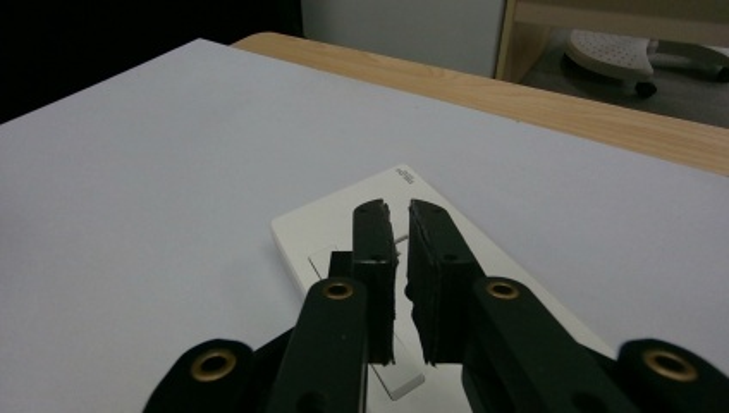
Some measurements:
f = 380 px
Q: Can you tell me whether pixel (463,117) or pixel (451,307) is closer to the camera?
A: pixel (451,307)
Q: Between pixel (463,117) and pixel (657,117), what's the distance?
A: 16.5 centimeters
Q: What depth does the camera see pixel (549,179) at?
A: 23.2 centimeters
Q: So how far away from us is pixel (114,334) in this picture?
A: 18.0 centimeters
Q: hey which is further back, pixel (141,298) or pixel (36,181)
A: pixel (36,181)
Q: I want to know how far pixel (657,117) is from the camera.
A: 30.5 centimeters
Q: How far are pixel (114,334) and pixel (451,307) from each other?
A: 17.9 centimeters
